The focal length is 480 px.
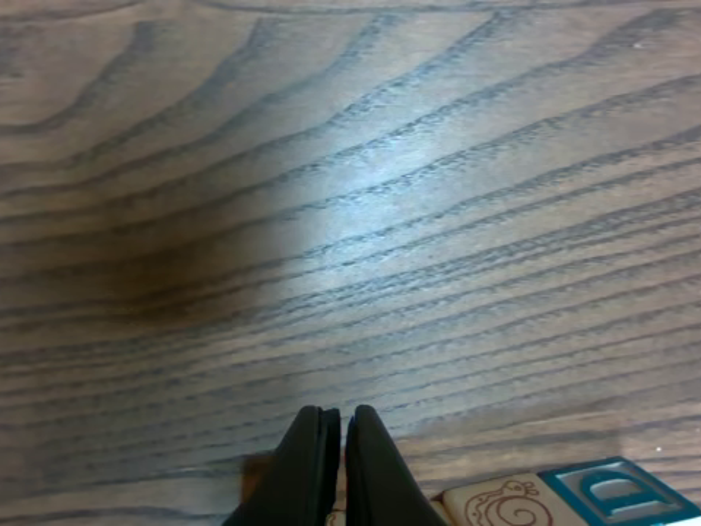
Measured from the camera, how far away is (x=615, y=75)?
0.139m

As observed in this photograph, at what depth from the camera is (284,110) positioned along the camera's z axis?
124 millimetres

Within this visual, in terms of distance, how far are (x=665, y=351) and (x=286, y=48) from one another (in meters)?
0.144

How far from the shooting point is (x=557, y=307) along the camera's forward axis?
143 mm

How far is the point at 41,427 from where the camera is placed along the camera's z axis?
12.1cm

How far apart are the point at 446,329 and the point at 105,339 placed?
93 mm

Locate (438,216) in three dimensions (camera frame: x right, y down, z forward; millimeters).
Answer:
(24, -13, 134)

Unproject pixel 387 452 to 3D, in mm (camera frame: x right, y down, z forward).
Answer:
(5, 28, 71)

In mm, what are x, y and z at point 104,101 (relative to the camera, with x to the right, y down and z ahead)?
(-62, -41, 116)

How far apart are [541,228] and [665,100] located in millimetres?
53

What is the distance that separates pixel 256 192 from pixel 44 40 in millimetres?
63

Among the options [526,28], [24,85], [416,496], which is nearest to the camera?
[416,496]

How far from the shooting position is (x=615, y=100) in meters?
0.140

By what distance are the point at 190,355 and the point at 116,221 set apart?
0.040 meters

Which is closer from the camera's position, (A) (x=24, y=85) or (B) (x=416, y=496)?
(B) (x=416, y=496)

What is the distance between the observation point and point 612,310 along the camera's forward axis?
0.146 metres

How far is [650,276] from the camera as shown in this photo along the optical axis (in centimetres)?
14.7

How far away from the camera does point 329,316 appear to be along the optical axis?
13.1 centimetres

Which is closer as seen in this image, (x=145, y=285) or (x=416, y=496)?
(x=416, y=496)

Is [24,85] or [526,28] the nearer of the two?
[24,85]

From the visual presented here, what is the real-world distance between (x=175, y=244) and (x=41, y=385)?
5.1 centimetres

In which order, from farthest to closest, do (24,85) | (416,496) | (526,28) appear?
(526,28) → (24,85) → (416,496)

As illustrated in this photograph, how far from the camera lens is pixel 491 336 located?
0.140m
